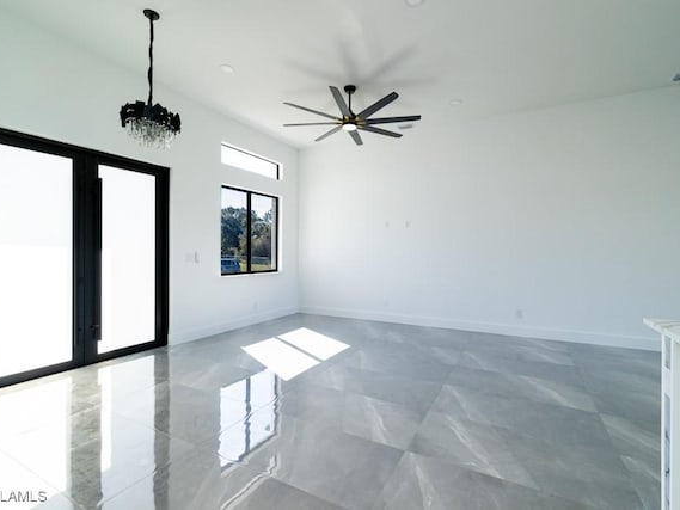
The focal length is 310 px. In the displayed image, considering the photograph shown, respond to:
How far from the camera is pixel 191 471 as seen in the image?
1869 mm

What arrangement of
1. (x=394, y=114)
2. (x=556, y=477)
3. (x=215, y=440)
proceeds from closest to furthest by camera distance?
1. (x=556, y=477)
2. (x=215, y=440)
3. (x=394, y=114)

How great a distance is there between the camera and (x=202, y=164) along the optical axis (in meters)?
4.84

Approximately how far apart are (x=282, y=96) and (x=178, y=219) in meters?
2.33

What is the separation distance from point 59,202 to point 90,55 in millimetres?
1703

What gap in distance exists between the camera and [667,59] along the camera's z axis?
3543 millimetres

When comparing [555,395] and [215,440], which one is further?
[555,395]

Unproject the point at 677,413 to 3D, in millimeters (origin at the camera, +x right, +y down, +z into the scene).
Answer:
(1337, 630, 1208)

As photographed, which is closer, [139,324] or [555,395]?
[555,395]

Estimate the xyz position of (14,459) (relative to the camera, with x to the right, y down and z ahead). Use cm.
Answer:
(-203, 128, 198)

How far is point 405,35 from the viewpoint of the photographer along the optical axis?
3.18m

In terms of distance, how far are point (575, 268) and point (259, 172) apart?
18.5ft

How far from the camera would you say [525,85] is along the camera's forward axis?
4.16m

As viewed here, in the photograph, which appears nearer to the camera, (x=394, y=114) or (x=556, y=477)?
(x=556, y=477)

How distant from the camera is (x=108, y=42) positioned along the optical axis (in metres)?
3.41

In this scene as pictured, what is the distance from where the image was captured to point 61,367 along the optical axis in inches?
136

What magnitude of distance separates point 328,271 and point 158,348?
341 centimetres

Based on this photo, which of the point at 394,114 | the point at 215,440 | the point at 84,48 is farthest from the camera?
the point at 394,114

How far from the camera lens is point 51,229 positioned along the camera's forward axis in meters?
3.41

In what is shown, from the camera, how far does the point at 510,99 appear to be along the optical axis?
179 inches

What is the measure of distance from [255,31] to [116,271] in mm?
3244

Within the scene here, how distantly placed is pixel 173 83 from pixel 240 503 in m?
4.76

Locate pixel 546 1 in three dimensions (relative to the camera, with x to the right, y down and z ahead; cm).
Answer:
(184, -225, 273)
